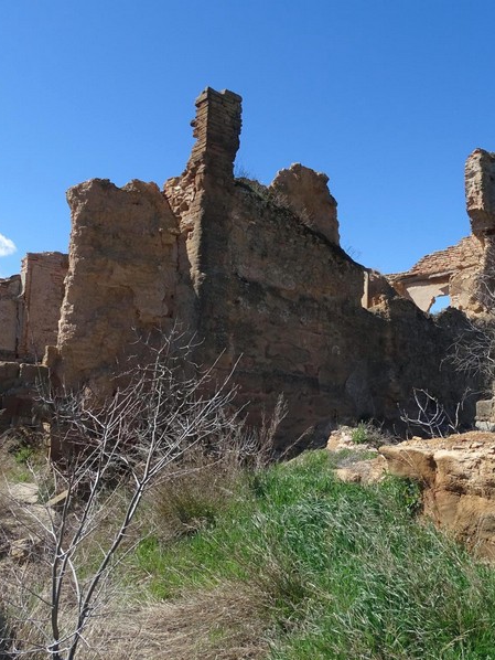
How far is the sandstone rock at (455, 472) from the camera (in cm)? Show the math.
Opposite edges: (434, 459), (477, 459)
True span ~ 27.4 cm
Span in pixels = 477 - 434 = 43 px
Focal length ~ 680 px
Distance from the camera = focal length * true span / span in pixels = 680 * 27.4 / 43 = 433.3 cm
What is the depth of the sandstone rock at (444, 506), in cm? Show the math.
Opposite edges: (442, 490), (442, 525)
True span ~ 22.4 cm
Span in pixels = 525 - 490 = 35 px
Distance from the camera = focal length * true span / span in pixels = 680 * 22.4 / 35 = 435.2 cm
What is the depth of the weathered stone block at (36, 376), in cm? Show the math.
Opposite edges: (19, 375), (49, 375)
True span ~ 36.6 cm
Span in pixels = 49 - 19 = 30 px
Distance from the camera = focal length * true span / span in pixels = 680 * 36.6 / 30 = 829.6 cm
